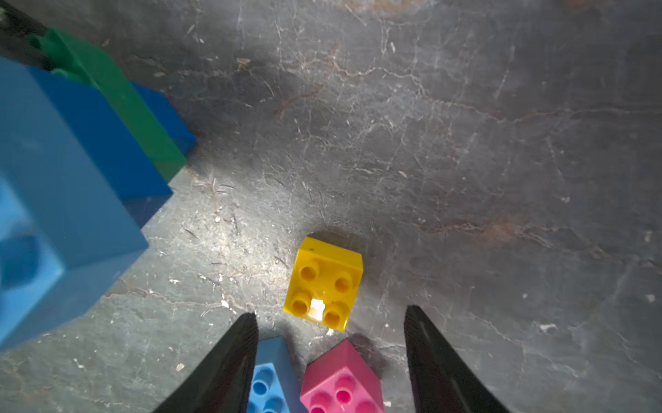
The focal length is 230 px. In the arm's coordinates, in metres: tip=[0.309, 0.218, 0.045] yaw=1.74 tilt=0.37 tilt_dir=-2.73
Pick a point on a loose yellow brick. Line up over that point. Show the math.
Loose yellow brick: at (324, 282)
Where the gripper would land: (329, 313)
Gap right in the picture ~ -0.003 m
Gap up in the picture ~ 0.013 m
Picture right, in the arm's axes = (cos(yaw), sin(yaw)) = (cos(1.74), sin(1.74)) = (-0.168, 0.986)
Picture up, in the arm's axes = (-sin(yaw), cos(yaw)) = (-0.986, -0.168)
Move = gap right * picture right + gap up * picture up = -0.003 * (-0.168, 0.986) + 0.013 * (-0.986, -0.168) = (-0.012, -0.005) m
New position = tip + move = (0.309, 0.218) + (-0.012, -0.005) = (0.297, 0.213) m
Length of the move = sqrt((-0.012)**2 + (-0.005)**2) = 0.013 m
Lined up to begin with (within 0.02 m)? 0.013 < 0.02, so yes
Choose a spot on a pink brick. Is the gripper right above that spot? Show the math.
Pink brick: at (340, 379)
Where the gripper would land: (329, 313)
Gap right in the picture ~ 0.005 m
Gap up in the picture ~ -0.035 m
Picture right, in the arm's axes = (cos(yaw), sin(yaw)) = (cos(1.74), sin(1.74)) = (-0.168, 0.986)
Picture up, in the arm's axes = (-sin(yaw), cos(yaw)) = (-0.986, -0.168)
Move = gap right * picture right + gap up * picture up = 0.005 * (-0.168, 0.986) + (-0.035) * (-0.986, -0.168) = (0.034, 0.011) m
New position = tip + move = (0.309, 0.218) + (0.034, 0.011) = (0.343, 0.229) m
Length of the move = sqrt(0.034**2 + 0.011**2) = 0.036 m
Lined up (within 0.02 m)? 0.036 >= 0.02, so no
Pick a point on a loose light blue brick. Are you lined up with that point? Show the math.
Loose light blue brick: at (272, 375)
Where the gripper would land: (329, 313)
Gap right in the picture ~ -0.030 m
Gap up in the picture ~ -0.039 m
Picture right, in the arm's axes = (cos(yaw), sin(yaw)) = (cos(1.74), sin(1.74)) = (-0.168, 0.986)
Picture up, in the arm's axes = (-sin(yaw), cos(yaw)) = (-0.986, -0.168)
Move = gap right * picture right + gap up * picture up = -0.030 * (-0.168, 0.986) + (-0.039) * (-0.986, -0.168) = (0.043, -0.023) m
New position = tip + move = (0.309, 0.218) + (0.043, -0.023) = (0.352, 0.195) m
Length of the move = sqrt(0.043**2 + (-0.023)**2) = 0.049 m
Lined up (within 0.02 m)? 0.049 >= 0.02, so no
